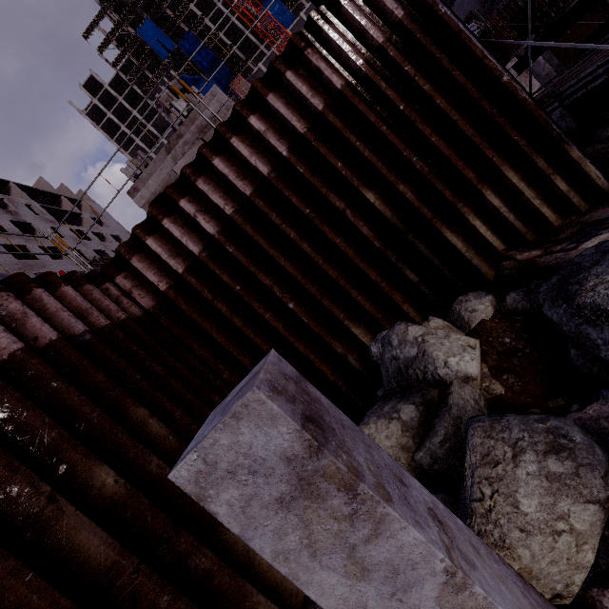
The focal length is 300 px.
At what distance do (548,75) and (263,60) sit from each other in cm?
6245

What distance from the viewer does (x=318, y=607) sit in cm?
342

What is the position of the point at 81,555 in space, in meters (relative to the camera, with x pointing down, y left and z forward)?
(2.10, 1.86, 2.54)

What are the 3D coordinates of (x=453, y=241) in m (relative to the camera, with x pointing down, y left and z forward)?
(-1.19, -2.80, 5.73)

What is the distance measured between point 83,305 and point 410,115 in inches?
254

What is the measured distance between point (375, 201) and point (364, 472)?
511 cm

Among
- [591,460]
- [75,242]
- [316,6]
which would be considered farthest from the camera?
[75,242]

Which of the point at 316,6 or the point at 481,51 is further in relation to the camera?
the point at 316,6

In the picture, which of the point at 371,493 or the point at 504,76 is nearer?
the point at 371,493

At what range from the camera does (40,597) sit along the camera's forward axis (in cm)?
214

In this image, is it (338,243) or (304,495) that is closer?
(304,495)

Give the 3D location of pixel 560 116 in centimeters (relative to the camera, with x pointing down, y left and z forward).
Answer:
(-632, -863, 1024)

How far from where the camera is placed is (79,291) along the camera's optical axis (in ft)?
17.3

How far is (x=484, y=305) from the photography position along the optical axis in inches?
180

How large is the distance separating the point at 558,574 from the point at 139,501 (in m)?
3.63

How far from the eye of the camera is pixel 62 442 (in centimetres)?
305

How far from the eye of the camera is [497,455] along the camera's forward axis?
2.43 metres

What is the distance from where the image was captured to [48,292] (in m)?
4.72

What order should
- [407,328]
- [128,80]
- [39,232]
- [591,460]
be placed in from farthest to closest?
[128,80] > [39,232] > [407,328] > [591,460]

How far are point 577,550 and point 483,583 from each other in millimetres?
1203

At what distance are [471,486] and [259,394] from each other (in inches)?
85.1

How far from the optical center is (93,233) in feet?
151

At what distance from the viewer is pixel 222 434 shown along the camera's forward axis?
1368 mm
